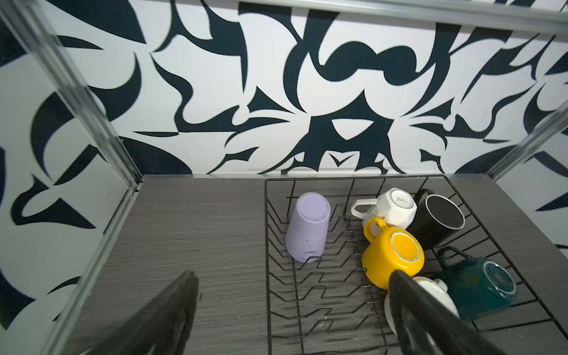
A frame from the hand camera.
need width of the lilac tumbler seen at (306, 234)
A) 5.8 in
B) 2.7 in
B
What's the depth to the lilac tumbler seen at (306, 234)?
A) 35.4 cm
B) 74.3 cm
A
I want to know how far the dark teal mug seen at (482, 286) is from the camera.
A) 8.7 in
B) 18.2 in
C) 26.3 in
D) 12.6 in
D
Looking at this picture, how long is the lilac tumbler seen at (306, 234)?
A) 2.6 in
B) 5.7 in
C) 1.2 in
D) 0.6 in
B
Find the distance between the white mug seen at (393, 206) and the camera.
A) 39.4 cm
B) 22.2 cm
A
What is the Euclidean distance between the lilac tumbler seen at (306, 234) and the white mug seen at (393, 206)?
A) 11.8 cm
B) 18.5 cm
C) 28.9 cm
B
